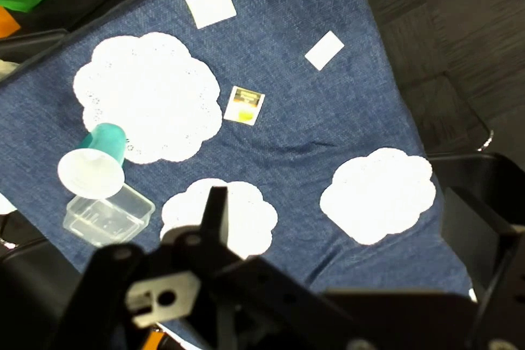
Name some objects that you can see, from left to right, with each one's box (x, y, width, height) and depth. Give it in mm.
teal and white cup: [57, 123, 69, 76], 648 mm
clear plastic container: [63, 184, 92, 63], 761 mm
white paper doily: [73, 32, 149, 132], 693 mm
white paper doily: [160, 179, 118, 80], 854 mm
small printed card: [224, 86, 41, 39], 714 mm
white square paper: [305, 31, 39, 40], 670 mm
white paper doily: [320, 148, 116, 97], 854 mm

